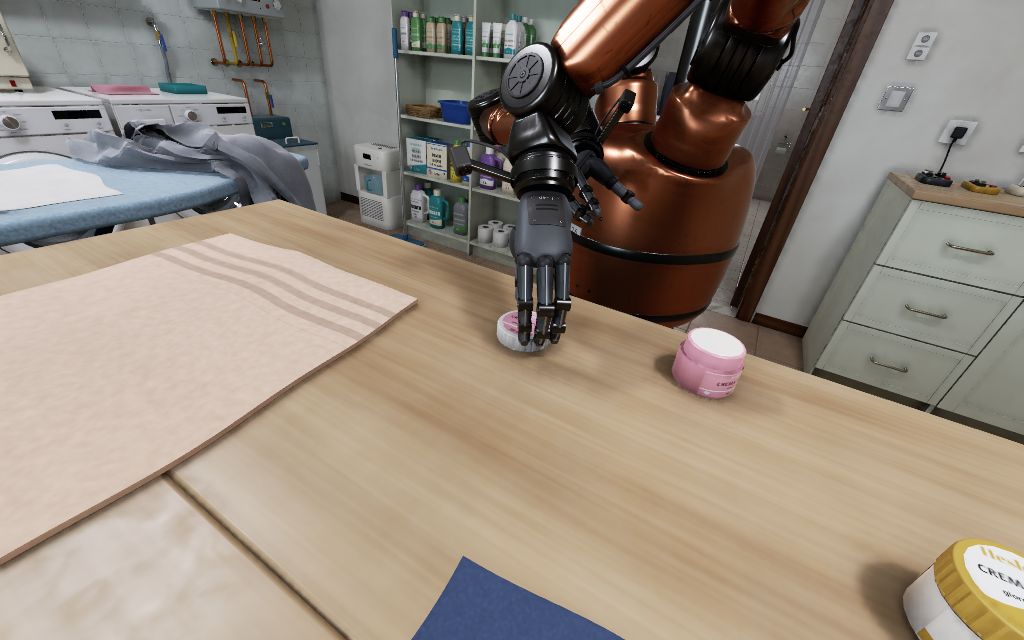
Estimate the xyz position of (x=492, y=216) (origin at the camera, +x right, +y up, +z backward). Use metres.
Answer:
(-0.136, 0.723, -2.871)

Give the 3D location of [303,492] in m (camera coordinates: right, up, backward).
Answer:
(-0.132, -0.109, -0.259)

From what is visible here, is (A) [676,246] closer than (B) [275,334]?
No

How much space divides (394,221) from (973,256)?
299.9 centimetres

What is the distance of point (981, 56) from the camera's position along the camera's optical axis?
150.9 cm

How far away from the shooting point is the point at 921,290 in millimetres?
1512

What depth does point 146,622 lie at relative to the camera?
19.5cm

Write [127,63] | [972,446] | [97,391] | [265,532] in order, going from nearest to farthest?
[265,532] < [97,391] < [972,446] < [127,63]

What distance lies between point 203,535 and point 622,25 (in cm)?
46.7

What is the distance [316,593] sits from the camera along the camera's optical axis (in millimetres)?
212

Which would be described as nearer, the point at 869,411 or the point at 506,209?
the point at 869,411

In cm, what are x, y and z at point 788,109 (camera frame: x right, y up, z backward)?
(302.0, 229.9, -448.9)

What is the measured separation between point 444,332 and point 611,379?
174 mm

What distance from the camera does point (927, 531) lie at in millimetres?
272

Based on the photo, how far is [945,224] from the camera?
1408 mm

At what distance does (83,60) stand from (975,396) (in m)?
4.246

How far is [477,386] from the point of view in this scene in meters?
0.359

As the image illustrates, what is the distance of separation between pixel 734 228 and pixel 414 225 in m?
2.456

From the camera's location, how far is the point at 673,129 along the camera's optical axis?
67.0 cm

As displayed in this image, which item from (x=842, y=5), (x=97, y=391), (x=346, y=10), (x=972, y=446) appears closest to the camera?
(x=97, y=391)

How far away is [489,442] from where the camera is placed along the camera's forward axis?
1.004 feet

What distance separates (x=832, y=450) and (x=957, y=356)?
1.855 metres

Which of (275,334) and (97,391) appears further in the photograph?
(275,334)
